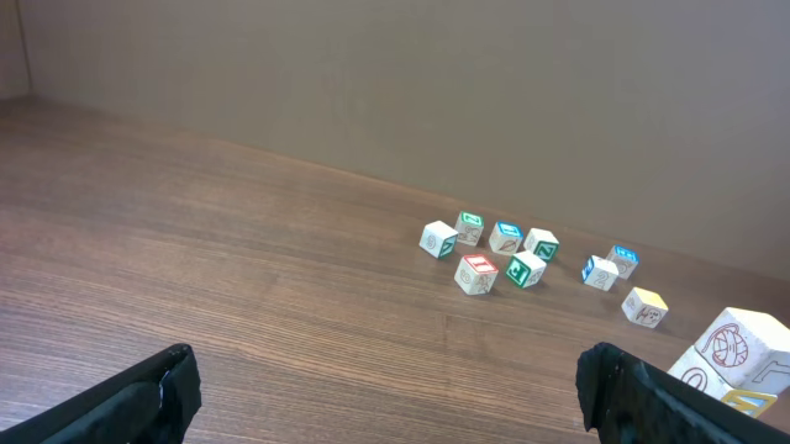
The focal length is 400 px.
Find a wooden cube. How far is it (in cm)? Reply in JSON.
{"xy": [646, 308], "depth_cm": 44.5}
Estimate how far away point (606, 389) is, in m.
0.087
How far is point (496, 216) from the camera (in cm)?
61.6
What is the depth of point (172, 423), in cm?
8.4
